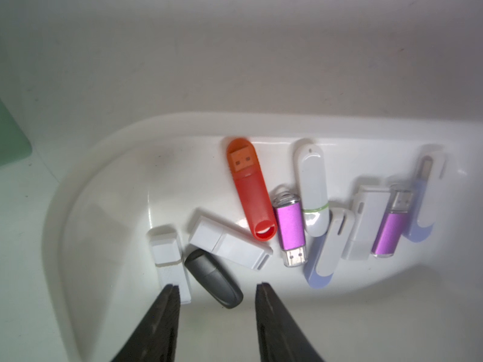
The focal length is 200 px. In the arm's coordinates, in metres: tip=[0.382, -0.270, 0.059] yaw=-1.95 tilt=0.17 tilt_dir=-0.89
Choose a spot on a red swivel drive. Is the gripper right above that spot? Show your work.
Red swivel drive: pixel (241, 155)
Going straight down, the gripper lands at: (215, 238)
Offset right in the picture ≈ 0.016 m
Offset up in the picture ≈ 0.053 m
Picture right, in the arm's axes = (cos(yaw), sin(yaw)) = (cos(-1.95), sin(-1.95)) = (-0.370, -0.929)
Picture up, in the arm's axes = (-sin(yaw), cos(yaw)) = (0.929, -0.370)
Move = offset right · picture right + offset up · picture up = 0.016 · (-0.370, -0.929) + 0.053 · (0.929, -0.370) = (0.043, -0.034) m
New position = tip + move = (0.382, -0.270) + (0.043, -0.034) = (0.425, -0.304) m
Distance to move = √(0.043² + (-0.034)²) = 0.055 m
Lined up (within 0.02 m)? 0.055 ≥ 0.02, so no
